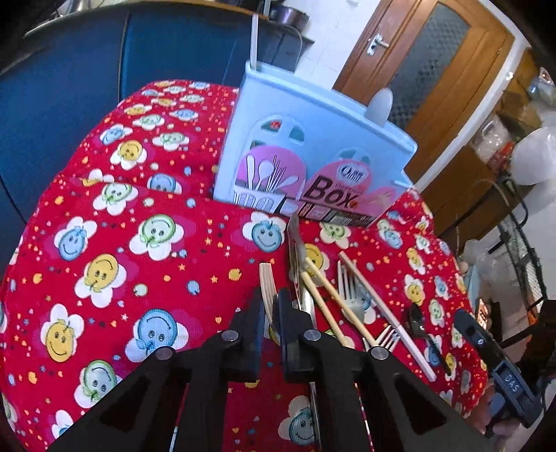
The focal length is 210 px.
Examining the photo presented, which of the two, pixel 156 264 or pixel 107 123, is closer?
pixel 156 264

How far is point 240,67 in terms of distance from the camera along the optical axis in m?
0.713

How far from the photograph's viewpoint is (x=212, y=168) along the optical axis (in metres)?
0.213

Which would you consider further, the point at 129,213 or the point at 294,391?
the point at 129,213

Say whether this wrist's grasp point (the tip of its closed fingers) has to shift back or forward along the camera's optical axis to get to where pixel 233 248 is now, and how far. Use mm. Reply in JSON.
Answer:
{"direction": "forward", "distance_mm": 27}

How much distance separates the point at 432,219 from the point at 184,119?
0.462m

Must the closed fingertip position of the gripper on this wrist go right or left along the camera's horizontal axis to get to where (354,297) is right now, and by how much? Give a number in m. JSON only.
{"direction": "right", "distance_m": 0.070}

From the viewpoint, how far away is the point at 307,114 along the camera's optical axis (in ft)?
0.397

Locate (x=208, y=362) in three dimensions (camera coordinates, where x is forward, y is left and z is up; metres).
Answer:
(0.064, 0.023, -0.044)

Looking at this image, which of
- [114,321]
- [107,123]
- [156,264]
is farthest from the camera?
[107,123]

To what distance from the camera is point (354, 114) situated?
120 mm

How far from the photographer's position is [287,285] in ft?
0.516

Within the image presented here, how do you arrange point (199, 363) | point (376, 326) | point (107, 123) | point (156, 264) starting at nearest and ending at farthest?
point (199, 363), point (156, 264), point (376, 326), point (107, 123)

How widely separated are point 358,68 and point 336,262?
141.8 centimetres

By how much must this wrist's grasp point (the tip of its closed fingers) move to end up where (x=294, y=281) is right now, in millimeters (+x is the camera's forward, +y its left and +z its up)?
(28, -16, 2)

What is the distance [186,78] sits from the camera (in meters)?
0.530

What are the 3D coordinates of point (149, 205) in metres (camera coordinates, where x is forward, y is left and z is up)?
(0.152, 0.100, 0.026)

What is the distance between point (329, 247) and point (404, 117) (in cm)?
142.6

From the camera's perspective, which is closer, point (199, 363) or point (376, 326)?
point (199, 363)

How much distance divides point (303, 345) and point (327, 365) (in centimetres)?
1.6

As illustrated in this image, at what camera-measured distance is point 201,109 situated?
10.44 inches

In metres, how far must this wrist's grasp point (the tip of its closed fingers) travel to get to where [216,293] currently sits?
0.038

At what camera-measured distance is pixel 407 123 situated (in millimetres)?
1066

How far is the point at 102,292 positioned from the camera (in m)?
0.104

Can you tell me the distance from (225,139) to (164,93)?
257 millimetres

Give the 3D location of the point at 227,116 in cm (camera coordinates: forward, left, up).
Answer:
(27.3, 6.8, 17.7)

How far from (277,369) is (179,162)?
206 mm
